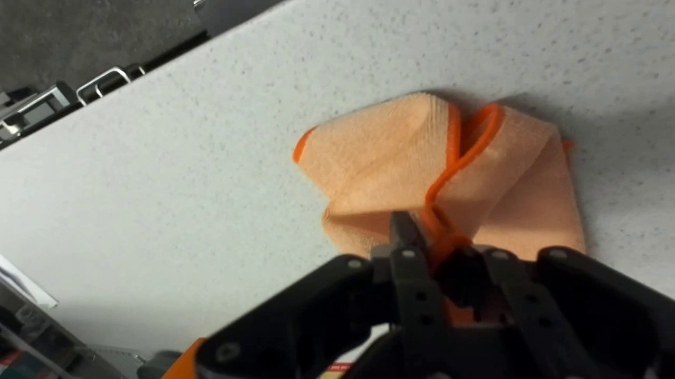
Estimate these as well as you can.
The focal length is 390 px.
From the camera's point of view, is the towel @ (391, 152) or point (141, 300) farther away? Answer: Point (141, 300)
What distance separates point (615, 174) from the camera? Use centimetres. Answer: 21.5 cm
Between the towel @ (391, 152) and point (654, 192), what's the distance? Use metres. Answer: 0.146 m
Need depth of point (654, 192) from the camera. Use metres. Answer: 0.214 m
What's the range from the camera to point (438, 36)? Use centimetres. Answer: 19.9 cm
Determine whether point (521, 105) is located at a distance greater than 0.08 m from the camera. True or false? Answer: True
